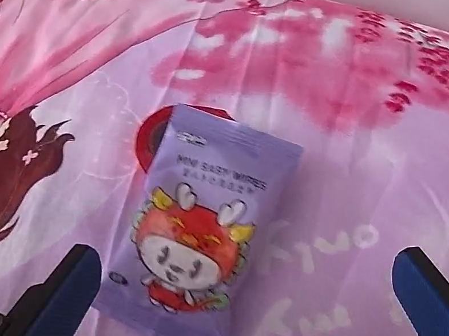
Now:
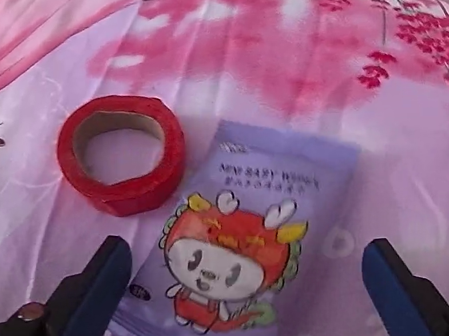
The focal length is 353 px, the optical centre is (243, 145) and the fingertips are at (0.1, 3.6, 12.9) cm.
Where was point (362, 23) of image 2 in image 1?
[390, 54]
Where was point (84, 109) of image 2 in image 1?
[159, 114]
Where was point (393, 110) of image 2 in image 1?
[413, 131]
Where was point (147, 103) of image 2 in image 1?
[214, 113]
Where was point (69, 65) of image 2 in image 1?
[134, 72]
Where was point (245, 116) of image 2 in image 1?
[293, 130]
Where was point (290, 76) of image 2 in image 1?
[330, 98]
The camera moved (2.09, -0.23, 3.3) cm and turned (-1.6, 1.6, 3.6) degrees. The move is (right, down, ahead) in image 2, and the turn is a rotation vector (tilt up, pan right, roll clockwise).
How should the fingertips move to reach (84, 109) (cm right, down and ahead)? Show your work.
In image 1: (159, 114)
Lens distortion: too large to triangulate
Depth by eye ≈ 14.7 cm
Right of the camera ≈ -7.1 cm
Down from the camera ≈ -1.6 cm
Offset = (right, down, depth) - fingertips = (-7.1, -1.6, 14.7) - (0.1, 3.6, 12.9) = (-7.2, -5.2, 1.8) cm
If I closed now, would that point be between the fingertips? no
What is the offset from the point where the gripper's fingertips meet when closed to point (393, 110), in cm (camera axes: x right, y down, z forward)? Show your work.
In image 1: (413, 131)
Lens distortion: too large to triangulate
Depth by eye ≈ 16.2 cm
Right of the camera ≈ 7.4 cm
Down from the camera ≈ -1.7 cm
Offset = (right, down, depth) - fingertips = (7.4, -1.7, 16.2) - (0.1, 3.6, 12.9) = (7.3, -5.3, 3.3) cm
If I closed now, would that point be between the fingertips? no
